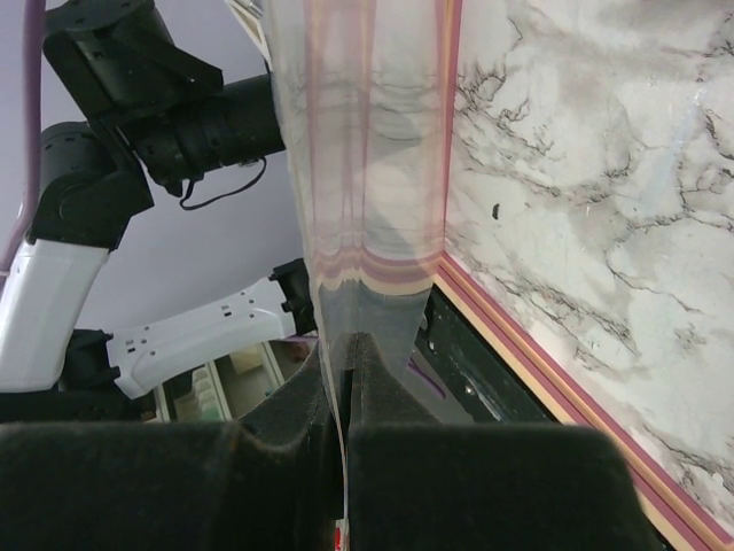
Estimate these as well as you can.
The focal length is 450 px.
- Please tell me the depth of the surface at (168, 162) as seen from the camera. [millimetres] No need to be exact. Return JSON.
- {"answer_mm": 323}
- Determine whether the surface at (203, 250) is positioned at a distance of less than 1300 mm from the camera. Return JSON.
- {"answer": true}
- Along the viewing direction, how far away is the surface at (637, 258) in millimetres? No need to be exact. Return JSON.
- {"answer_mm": 245}
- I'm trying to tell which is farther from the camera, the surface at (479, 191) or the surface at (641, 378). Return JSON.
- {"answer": "surface at (479, 191)"}
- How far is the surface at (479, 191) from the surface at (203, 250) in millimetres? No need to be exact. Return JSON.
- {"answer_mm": 566}
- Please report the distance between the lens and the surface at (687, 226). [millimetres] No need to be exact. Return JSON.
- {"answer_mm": 213}
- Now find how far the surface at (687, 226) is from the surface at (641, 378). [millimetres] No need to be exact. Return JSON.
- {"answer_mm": 105}
